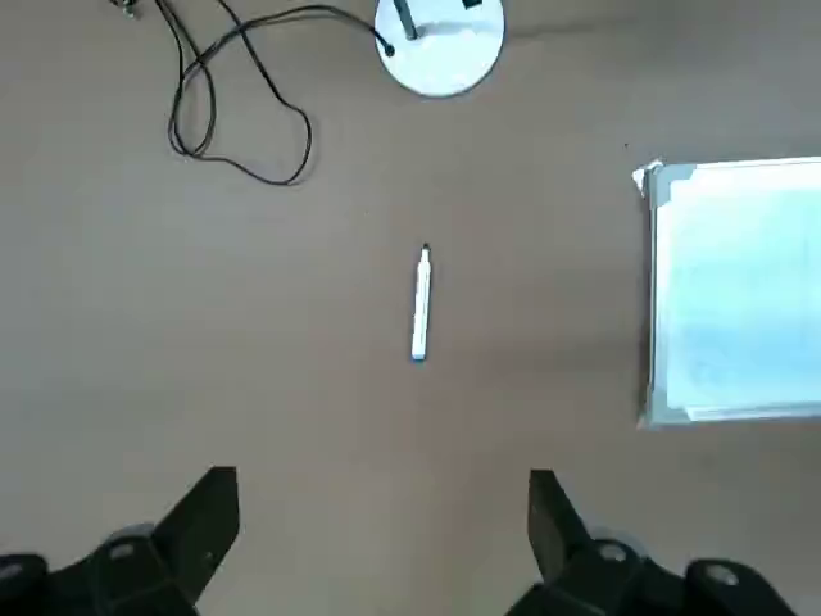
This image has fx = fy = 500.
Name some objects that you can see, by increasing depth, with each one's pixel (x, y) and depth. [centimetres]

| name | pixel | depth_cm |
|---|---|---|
| white round base | [454, 48] | 53.5 |
| black cable | [191, 60] | 55.5 |
| white marker pen | [423, 267] | 57.6 |

